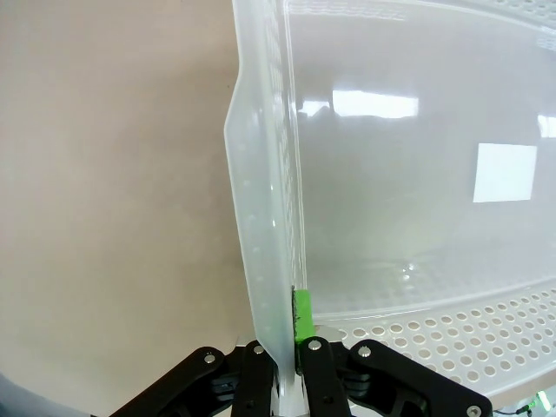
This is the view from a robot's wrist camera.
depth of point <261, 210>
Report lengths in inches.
3.3

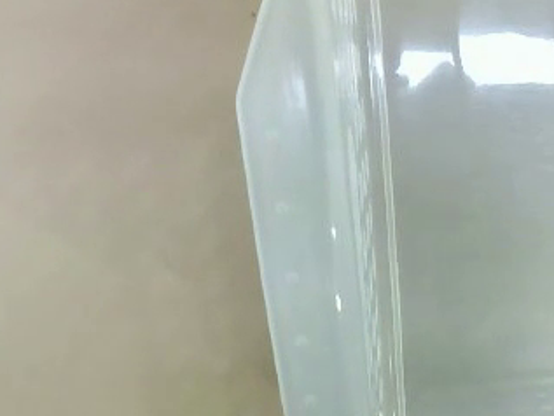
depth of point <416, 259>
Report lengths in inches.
6.8

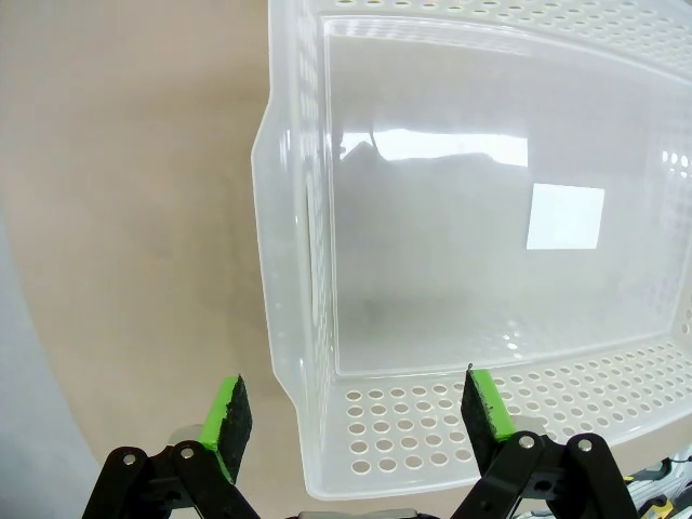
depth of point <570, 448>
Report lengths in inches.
3.3

